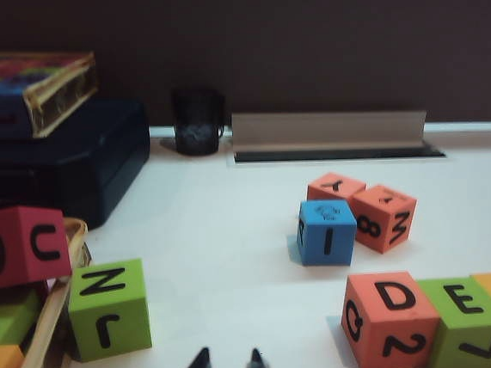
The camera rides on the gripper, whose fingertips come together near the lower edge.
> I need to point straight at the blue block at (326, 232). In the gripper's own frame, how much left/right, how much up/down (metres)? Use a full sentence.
Aligning the claw with the blue block at (326, 232) in gripper coordinates takes 0.064 metres to the right and 0.128 metres down.
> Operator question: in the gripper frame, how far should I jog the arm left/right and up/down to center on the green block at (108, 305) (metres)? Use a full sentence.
The sideways and vertical offset from the gripper's axis to the green block at (108, 305) is 0.103 metres to the left and 0.114 metres down.
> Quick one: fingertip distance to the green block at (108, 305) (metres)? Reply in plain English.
Straight-line range from the fingertips to the green block at (108, 305): 0.209 metres.
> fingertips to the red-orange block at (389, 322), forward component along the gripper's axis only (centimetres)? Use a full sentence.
To be level with the red-orange block at (389, 322), the gripper must still advance 13.2 centimetres.
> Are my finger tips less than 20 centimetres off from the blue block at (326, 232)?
Nope
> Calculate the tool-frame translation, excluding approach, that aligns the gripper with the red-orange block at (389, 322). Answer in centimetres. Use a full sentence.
The alignment correction needed for the red-orange block at (389, 322) in the gripper's own frame is 9.1 centimetres to the right and 11.9 centimetres down.
